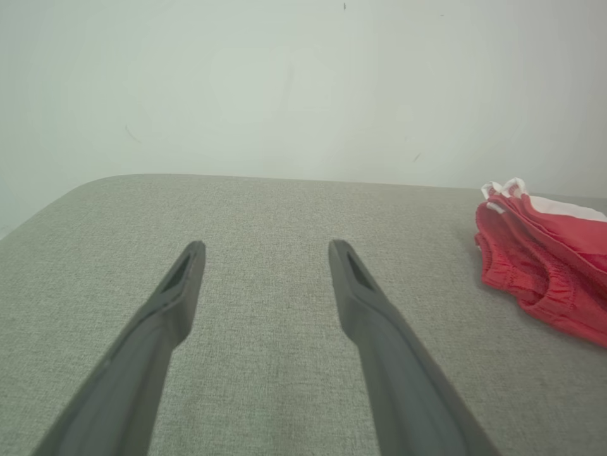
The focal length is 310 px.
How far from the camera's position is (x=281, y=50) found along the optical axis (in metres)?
0.56

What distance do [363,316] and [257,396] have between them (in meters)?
0.14

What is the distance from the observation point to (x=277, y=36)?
1.794ft

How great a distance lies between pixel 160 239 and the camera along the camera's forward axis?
306 mm

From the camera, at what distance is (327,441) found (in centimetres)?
17.3

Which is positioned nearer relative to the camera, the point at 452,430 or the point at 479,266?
the point at 452,430

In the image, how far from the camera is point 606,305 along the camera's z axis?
0.748 ft

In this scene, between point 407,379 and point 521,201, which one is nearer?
point 407,379

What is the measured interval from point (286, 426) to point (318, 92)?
0.56 metres

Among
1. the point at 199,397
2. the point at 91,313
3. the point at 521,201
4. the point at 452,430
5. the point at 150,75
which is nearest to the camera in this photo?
the point at 452,430

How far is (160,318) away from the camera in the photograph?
0.07m

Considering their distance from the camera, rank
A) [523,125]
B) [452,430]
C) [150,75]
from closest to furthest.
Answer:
[452,430] → [150,75] → [523,125]

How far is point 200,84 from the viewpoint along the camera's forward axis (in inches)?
22.43

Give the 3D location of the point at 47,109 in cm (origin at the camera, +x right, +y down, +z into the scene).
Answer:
(-51.8, -24.3, 55.9)

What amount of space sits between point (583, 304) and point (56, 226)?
1.634 ft

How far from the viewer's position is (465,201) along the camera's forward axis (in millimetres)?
459

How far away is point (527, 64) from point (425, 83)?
18.3 cm

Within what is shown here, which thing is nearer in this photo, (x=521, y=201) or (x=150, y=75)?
(x=521, y=201)

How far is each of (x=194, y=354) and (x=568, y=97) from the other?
2.628 ft

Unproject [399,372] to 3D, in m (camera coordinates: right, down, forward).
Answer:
(0.020, 0.031, 0.067)

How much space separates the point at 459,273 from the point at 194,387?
9.86 inches

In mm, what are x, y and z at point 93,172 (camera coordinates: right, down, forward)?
(-463, -125, 626)

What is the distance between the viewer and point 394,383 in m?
0.07
